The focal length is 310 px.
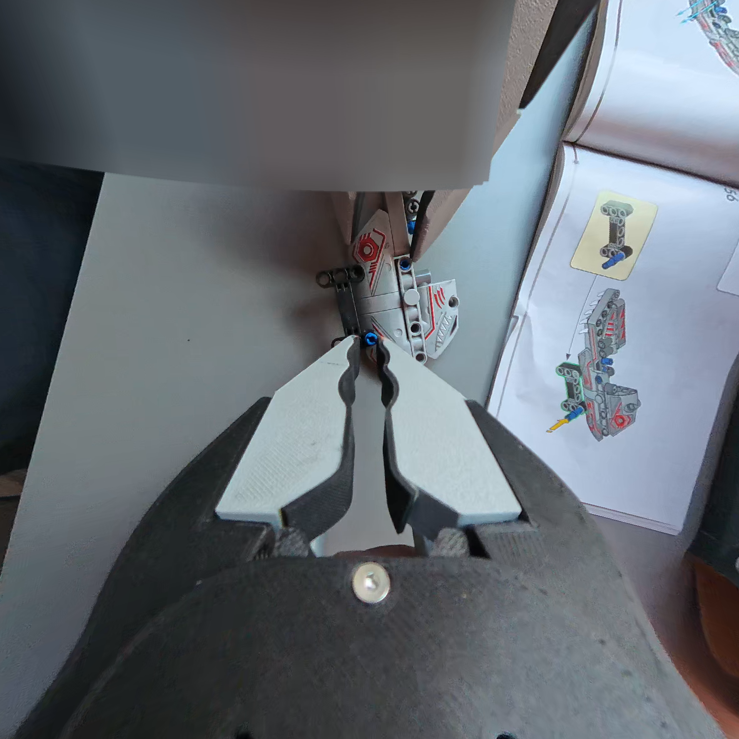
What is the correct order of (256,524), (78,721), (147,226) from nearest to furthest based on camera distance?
(78,721), (256,524), (147,226)

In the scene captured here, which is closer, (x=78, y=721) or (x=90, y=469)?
(x=78, y=721)

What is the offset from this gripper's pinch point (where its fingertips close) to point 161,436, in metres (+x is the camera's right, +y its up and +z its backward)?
(-0.119, -0.052, -0.025)

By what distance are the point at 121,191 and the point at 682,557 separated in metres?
0.38

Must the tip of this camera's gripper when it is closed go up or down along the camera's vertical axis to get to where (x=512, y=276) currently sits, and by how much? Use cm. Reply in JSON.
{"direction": "up", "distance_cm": 3.8}

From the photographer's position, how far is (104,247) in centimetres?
17.3

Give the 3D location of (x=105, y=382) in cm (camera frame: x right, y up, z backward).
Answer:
(-15.0, -0.7, -17.6)

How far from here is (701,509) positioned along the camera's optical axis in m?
0.18

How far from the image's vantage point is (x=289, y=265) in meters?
0.17

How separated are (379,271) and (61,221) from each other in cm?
18.5

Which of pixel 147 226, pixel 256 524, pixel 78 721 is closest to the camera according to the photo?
pixel 78 721

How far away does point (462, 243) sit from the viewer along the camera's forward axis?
6.83 inches

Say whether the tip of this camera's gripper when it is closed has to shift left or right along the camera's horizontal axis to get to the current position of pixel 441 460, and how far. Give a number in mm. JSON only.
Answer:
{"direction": "right", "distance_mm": 18}

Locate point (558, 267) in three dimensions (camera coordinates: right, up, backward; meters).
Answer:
(0.103, 0.055, -0.168)

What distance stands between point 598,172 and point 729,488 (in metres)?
0.18

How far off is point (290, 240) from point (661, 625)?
0.31m

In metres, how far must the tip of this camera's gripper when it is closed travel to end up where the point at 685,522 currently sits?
0.21

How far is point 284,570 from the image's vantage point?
5.1 cm

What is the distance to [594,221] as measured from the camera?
0.530 feet

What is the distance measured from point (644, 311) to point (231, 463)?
0.704ft

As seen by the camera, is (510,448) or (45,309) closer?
(510,448)

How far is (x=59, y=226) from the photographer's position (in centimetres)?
17.6

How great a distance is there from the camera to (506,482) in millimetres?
71

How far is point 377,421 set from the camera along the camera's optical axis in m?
0.18

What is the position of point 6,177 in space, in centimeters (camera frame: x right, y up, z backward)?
(-18.2, 9.6, -15.6)

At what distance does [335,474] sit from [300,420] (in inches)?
0.86
